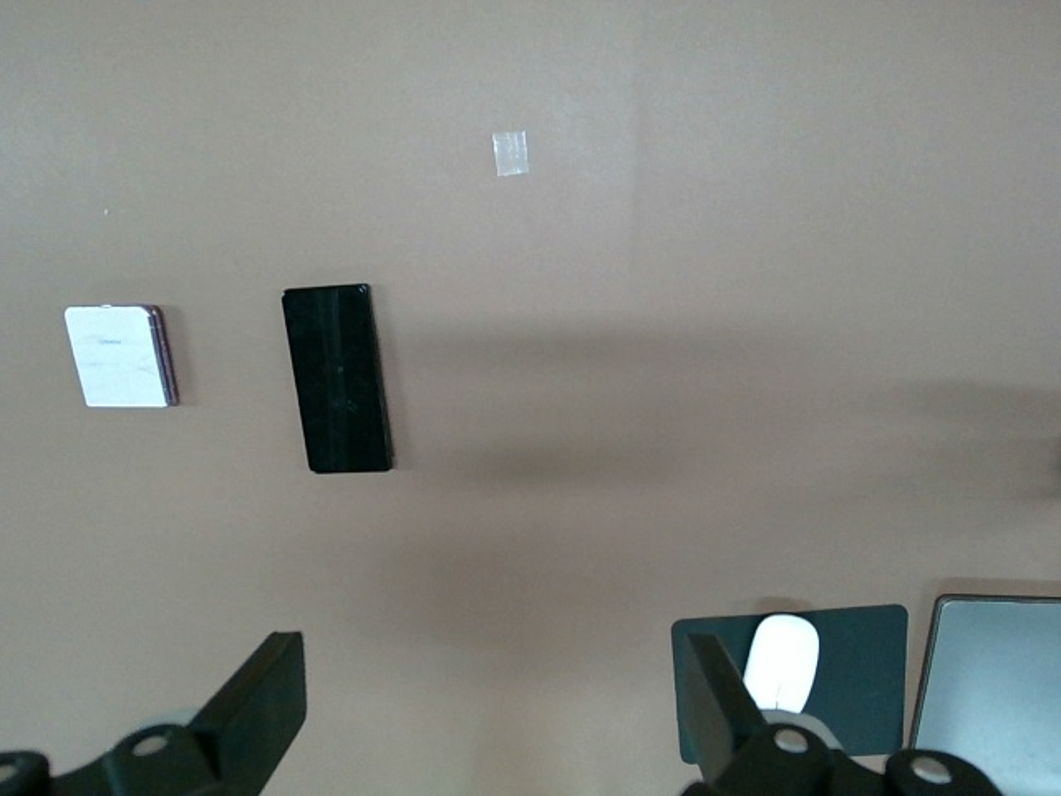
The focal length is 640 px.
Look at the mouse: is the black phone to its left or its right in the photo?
left
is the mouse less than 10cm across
yep
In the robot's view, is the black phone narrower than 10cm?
yep
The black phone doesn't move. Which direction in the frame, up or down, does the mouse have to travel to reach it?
up
